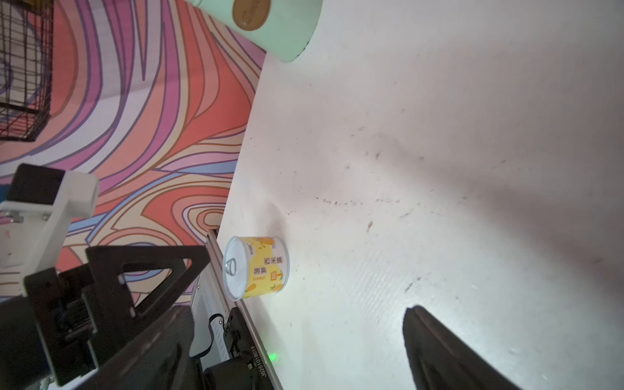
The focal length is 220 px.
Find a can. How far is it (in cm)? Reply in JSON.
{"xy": [256, 264], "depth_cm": 27.0}
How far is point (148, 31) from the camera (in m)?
0.358
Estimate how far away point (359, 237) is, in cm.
21.8
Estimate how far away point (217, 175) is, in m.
0.502
